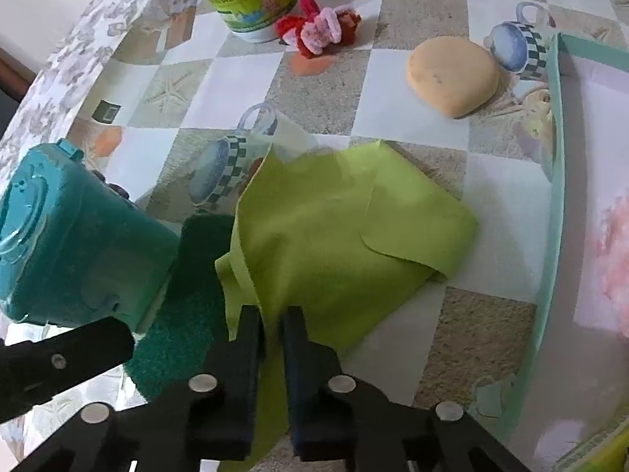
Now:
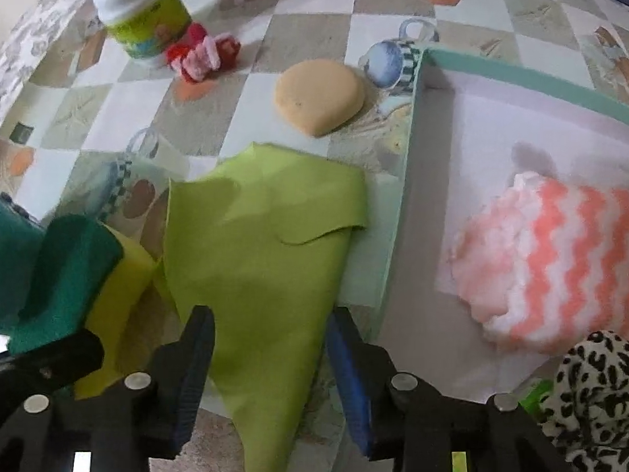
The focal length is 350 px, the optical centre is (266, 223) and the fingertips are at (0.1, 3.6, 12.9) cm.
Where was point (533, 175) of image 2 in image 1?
out of view
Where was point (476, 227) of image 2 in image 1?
[615, 218]
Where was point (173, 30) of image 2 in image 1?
[282, 2]
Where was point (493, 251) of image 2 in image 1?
out of view
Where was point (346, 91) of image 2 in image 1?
[486, 69]
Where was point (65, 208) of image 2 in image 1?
[164, 190]
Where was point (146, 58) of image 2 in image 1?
[252, 31]
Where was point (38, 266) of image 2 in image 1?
[138, 255]
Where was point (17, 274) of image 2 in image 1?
[114, 262]
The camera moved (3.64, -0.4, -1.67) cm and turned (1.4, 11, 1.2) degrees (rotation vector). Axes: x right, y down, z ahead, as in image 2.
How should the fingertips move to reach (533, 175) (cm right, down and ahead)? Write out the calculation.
Match in image 1: out of view, so can't triangulate
Depth ≈ 13.4 cm
Right of the camera ≈ 13.1 cm
Down from the camera ≈ -2.4 cm
Offset = (right, down, depth) - fingertips = (13.1, -2.4, 13.4) - (0.1, 3.6, 12.9) = (13.0, -6.0, 0.5) cm
Is that point where the fingertips would close? no
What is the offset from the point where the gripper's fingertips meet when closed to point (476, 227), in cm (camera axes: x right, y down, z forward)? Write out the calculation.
Match in image 1: (615, 218)
Lens distortion: too large to triangulate
Depth ≈ 13.7 cm
Right of the camera ≈ 9.4 cm
Down from the camera ≈ 0.2 cm
Offset = (right, down, depth) - fingertips = (9.4, 0.2, 13.7) - (0.1, 3.6, 12.9) = (9.3, -3.4, 0.8) cm
Is that point where the fingertips would close? no
